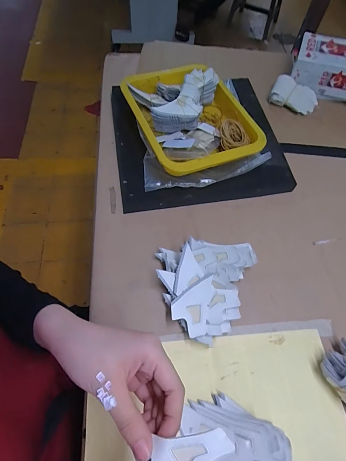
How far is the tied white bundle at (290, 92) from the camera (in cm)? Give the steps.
Endpoints: (272, 87), (317, 105)
True size ≈ 10.5 cm
Apparent size = sqrt((317 - 272)^2 + (105 - 87)^2) = 48 px
Focal length ≈ 280 px
Depth = focal length * true size / apparent size = 280 * 10.5 / 48 = 61.2 cm
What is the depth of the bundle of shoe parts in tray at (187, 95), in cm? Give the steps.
Endpoints: (133, 98), (219, 79)
True size ≈ 16.6 cm
Apparent size = sqrt((219 - 133)^2 + (98 - 79)^2) = 88 px
Depth = focal length * true size / apparent size = 280 * 16.6 / 88 = 52.8 cm
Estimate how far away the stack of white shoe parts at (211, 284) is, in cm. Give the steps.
Endpoints: (206, 242), (206, 344)
True size ≈ 14.6 cm
Apparent size = 344 - 242 = 102 px
Depth = focal length * true size / apparent size = 280 * 14.6 / 102 = 40.1 cm
